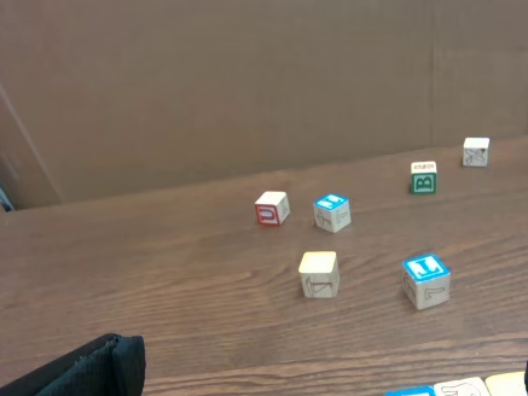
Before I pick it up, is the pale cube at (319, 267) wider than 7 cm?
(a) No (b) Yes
a
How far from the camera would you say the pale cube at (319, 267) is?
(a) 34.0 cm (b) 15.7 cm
a
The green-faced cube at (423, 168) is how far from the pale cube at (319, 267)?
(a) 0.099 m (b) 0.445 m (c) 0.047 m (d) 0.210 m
d
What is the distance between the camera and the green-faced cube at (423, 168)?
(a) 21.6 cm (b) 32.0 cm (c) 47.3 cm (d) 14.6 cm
c
